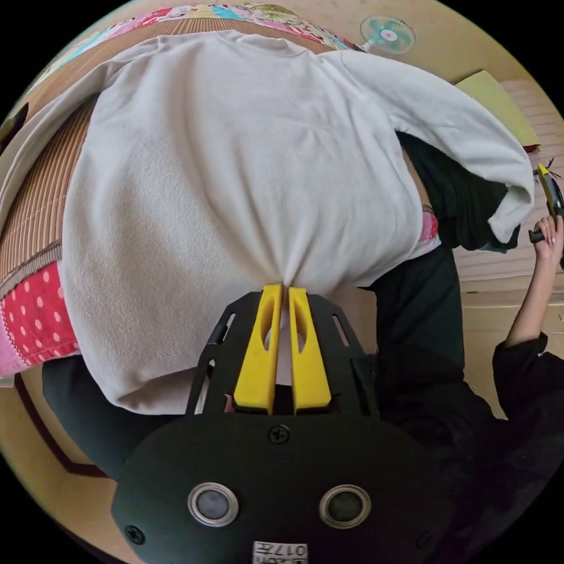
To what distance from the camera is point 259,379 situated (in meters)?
0.067

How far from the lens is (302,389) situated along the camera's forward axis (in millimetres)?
63

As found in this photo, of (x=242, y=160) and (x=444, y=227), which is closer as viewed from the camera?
(x=242, y=160)

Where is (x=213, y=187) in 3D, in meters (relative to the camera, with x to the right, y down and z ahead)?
(-0.050, -0.068, 0.118)

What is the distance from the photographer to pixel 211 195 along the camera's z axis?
11.8cm

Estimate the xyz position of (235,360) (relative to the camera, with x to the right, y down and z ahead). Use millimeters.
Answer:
(-21, 34, 74)

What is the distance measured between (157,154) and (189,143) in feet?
0.090

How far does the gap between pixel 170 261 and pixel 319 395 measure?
11.2 centimetres

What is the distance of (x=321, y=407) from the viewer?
2.29 inches

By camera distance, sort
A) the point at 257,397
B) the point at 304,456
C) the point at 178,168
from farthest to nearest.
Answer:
the point at 178,168
the point at 257,397
the point at 304,456

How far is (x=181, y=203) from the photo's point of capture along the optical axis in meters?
0.104

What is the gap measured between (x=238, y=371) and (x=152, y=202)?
0.111 meters

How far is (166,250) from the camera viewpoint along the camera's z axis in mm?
104

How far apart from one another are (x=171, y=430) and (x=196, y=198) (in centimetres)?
12.6

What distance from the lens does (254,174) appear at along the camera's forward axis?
0.131 m

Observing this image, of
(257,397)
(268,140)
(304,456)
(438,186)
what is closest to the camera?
(304,456)

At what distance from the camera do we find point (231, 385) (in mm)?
64

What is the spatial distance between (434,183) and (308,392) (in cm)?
54.7

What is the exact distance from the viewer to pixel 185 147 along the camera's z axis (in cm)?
10.1

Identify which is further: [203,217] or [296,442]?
[203,217]

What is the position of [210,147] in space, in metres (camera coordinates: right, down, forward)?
(-0.054, -0.102, 0.113)

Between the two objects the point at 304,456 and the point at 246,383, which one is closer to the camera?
the point at 304,456

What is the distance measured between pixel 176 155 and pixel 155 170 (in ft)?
0.062
